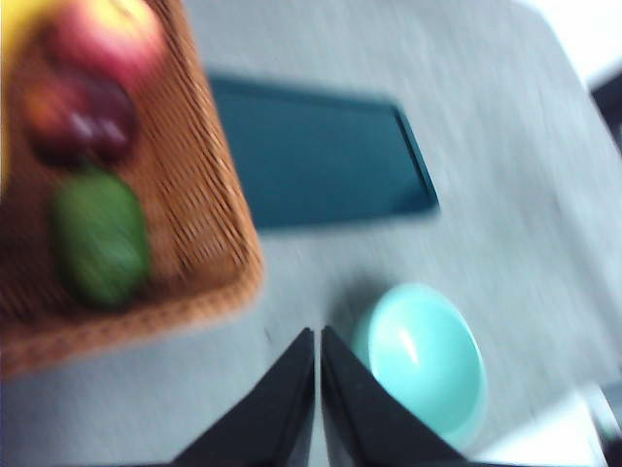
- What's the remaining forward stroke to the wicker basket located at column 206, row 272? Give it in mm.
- 171 millimetres.
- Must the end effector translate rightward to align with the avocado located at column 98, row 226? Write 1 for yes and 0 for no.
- 0
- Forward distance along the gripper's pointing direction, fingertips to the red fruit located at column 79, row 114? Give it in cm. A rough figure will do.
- 16 centimetres.
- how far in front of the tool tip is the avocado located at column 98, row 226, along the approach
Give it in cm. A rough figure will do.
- 13 centimetres.
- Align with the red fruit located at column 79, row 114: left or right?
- Left.
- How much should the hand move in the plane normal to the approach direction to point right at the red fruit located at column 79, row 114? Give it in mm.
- Left by 141 millimetres / up by 46 millimetres.
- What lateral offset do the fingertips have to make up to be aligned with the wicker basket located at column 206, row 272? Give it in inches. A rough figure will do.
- Left by 3 inches.
